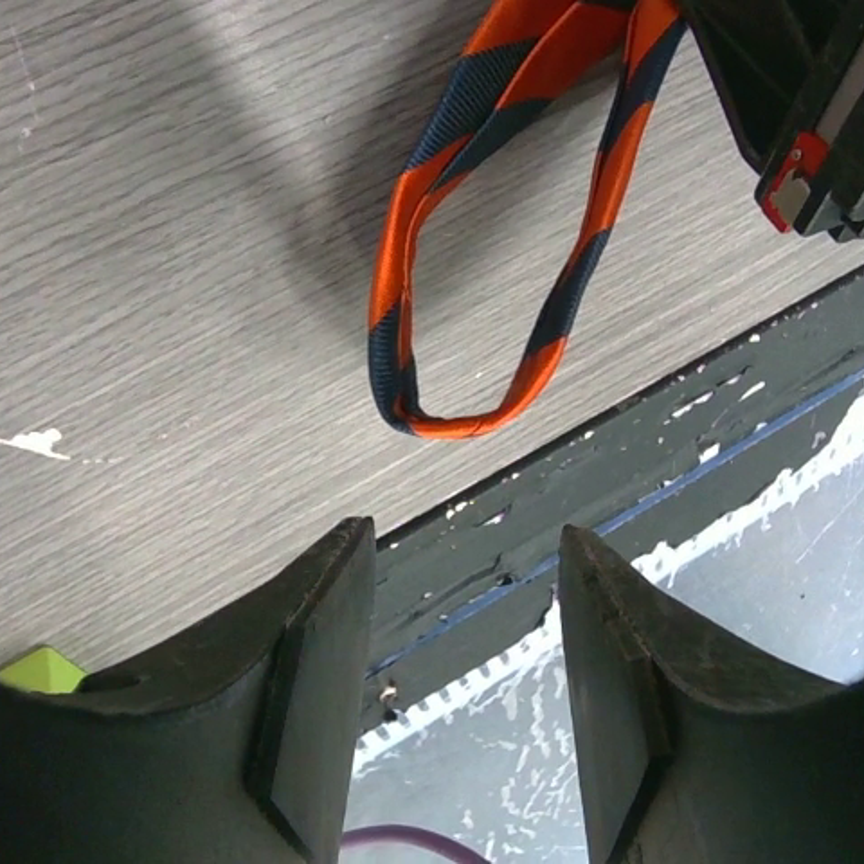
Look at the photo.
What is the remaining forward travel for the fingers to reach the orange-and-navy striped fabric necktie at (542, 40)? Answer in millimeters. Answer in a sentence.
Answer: Counting only the direction the gripper points, the orange-and-navy striped fabric necktie at (542, 40) is ahead of the jaw tips by 107 millimeters.
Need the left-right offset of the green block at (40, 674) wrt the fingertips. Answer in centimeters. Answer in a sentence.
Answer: The side offset from the fingertips to the green block at (40, 674) works out to 13 centimeters left.
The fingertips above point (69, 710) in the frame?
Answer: Yes.
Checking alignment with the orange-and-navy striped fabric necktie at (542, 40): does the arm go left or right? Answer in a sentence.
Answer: The orange-and-navy striped fabric necktie at (542, 40) is positioned to the gripper's right.
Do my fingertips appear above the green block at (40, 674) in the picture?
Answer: Yes.
